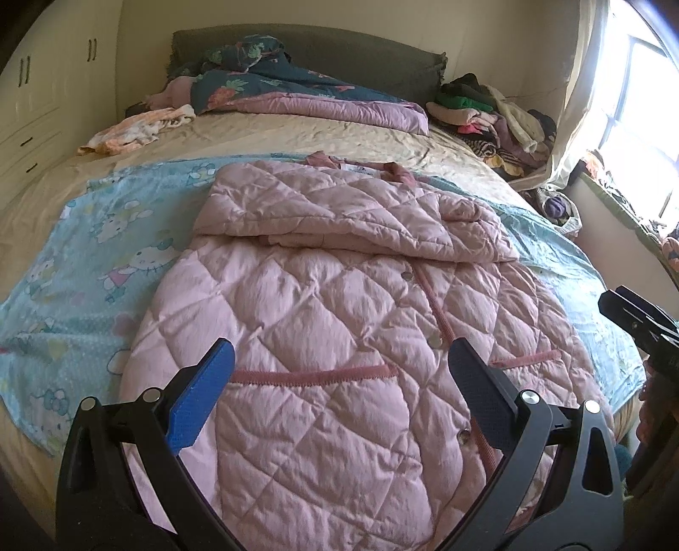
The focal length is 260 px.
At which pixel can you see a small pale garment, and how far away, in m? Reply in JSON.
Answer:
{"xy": [136, 127], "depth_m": 0.643}

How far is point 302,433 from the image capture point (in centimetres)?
15.1

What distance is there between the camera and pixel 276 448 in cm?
14.1

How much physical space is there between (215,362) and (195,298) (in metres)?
0.150

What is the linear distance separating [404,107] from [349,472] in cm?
145.1

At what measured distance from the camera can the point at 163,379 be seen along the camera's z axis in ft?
0.491

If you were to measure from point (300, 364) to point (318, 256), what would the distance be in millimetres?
138

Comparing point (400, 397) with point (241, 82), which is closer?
point (400, 397)

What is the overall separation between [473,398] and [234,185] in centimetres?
36.0

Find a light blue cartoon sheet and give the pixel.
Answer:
(85,262)

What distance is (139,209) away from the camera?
0.351 m

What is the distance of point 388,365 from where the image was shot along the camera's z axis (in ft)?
0.669

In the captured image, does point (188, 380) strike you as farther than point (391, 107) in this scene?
No

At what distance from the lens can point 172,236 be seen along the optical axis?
0.317 m

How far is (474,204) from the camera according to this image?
39.4 cm

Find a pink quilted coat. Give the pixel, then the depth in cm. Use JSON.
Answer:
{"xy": [339, 304], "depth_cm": 24.9}

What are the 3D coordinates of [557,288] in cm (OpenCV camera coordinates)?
(44.3, 3.7, 39.4)

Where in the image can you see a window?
[636,98]

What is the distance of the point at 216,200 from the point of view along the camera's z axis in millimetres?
303

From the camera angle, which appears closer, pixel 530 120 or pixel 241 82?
pixel 241 82

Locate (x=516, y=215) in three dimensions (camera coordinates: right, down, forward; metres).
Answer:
(0.466, -0.144, 0.565)
